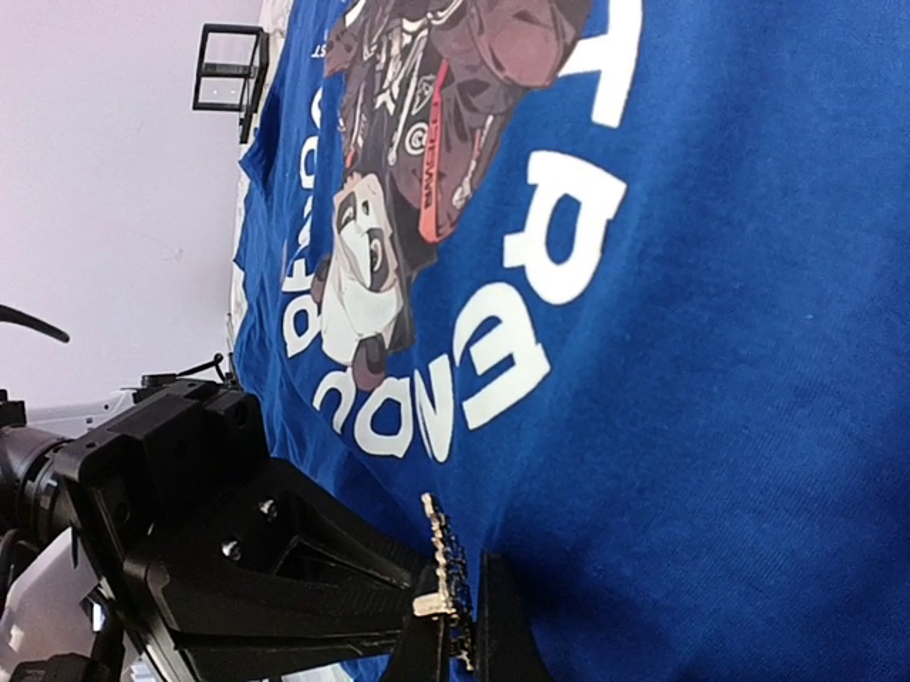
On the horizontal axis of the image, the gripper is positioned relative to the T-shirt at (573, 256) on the left.
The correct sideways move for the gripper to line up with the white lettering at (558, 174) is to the right.
